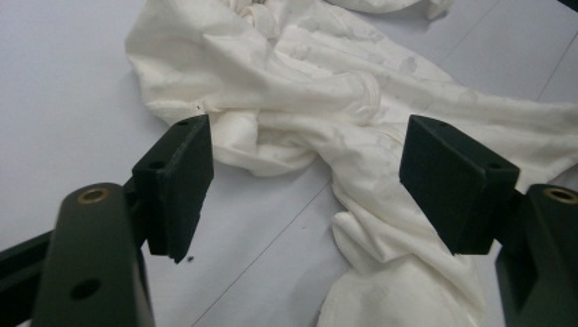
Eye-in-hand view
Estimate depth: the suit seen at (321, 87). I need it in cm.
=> 19.5 cm from the camera.
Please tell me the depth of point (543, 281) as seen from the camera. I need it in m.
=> About 0.059 m from the camera.
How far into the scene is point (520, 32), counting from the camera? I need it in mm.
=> Roughly 327 mm from the viewpoint.
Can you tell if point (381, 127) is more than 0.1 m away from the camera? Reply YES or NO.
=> YES.
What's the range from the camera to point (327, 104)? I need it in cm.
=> The camera is 20.0 cm from point (327, 104).
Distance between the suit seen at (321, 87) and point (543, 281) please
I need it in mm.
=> 157 mm or so.
